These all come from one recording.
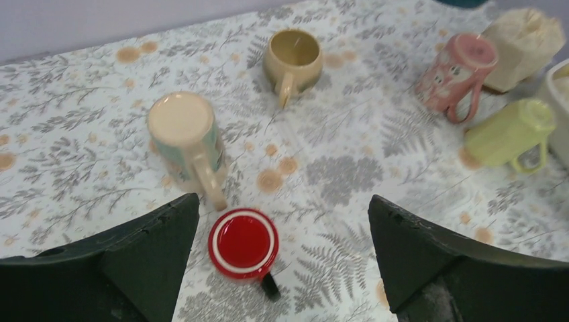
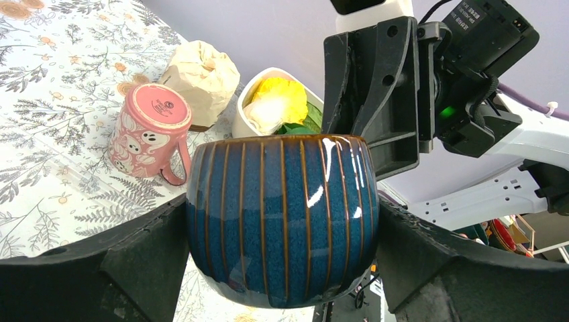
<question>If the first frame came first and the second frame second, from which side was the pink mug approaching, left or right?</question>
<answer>right</answer>
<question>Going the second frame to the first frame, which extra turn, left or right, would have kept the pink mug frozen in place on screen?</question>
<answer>right</answer>
